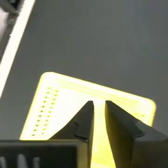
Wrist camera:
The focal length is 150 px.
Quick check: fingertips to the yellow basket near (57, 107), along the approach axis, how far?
12.9 cm

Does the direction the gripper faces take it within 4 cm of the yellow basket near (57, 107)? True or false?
false

